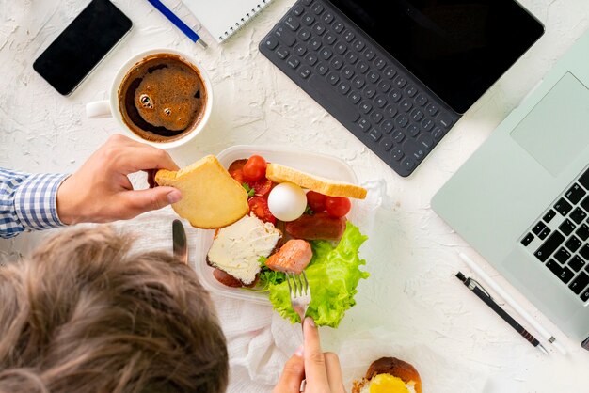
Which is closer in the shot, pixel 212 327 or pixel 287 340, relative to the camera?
pixel 212 327

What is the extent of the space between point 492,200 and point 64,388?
1.89ft

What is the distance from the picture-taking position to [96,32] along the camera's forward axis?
0.80 m

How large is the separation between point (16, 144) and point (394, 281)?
1.93 feet

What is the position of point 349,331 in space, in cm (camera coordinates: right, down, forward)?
(8, 20, 82)

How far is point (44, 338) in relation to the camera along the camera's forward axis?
49cm

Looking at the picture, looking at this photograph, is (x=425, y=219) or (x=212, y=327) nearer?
(x=212, y=327)

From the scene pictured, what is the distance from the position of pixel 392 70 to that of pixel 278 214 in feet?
0.86

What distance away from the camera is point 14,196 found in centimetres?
74

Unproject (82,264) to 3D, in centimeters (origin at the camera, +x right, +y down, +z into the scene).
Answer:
(-20, 6, 53)

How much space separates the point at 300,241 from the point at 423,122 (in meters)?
0.24

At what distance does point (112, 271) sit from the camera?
53cm

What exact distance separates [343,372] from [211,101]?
0.43m

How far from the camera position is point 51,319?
0.49 metres

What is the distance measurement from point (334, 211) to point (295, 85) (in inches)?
7.6

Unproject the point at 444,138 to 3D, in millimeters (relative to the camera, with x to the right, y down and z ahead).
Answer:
(215, -83, 805)

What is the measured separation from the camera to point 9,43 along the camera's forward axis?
32.1 inches

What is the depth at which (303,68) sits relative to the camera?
80cm

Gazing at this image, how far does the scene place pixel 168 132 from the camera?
77cm

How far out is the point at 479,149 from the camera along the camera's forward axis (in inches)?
30.5

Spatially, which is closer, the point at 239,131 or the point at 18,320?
the point at 18,320
